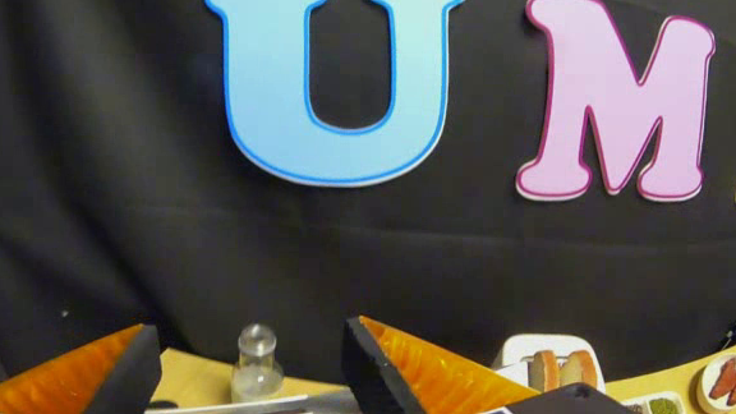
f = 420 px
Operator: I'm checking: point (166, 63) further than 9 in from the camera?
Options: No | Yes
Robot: Yes
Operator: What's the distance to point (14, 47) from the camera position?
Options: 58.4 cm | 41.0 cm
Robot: 41.0 cm
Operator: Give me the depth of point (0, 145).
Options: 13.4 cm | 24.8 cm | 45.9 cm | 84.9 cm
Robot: 45.9 cm
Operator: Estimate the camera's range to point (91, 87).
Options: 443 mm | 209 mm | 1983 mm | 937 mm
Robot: 443 mm
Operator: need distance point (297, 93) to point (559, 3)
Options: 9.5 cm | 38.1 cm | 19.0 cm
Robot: 38.1 cm
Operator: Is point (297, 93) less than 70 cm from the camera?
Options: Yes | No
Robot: Yes
